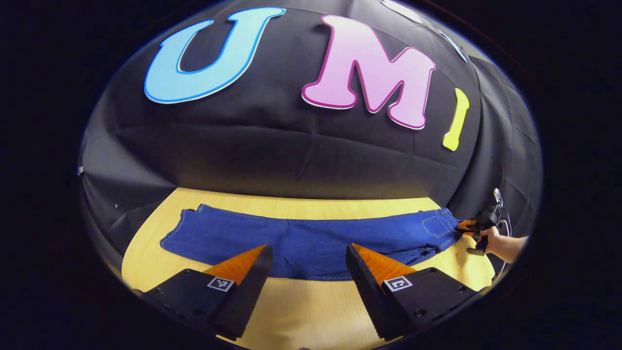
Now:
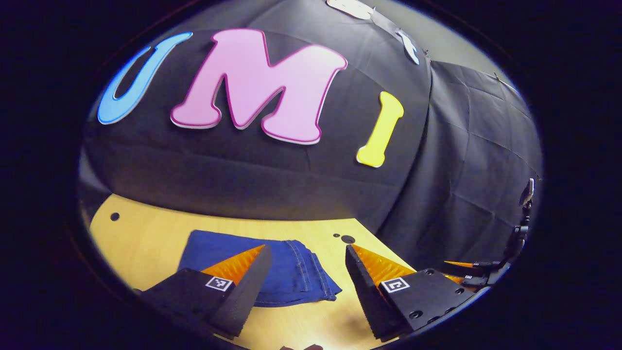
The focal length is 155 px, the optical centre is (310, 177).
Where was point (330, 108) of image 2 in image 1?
hidden
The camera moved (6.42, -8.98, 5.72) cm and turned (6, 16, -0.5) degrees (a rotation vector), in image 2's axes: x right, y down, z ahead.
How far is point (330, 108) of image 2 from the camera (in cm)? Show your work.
Match in image 1: hidden, so can't triangulate
Estimated depth ≈ 36.7 cm
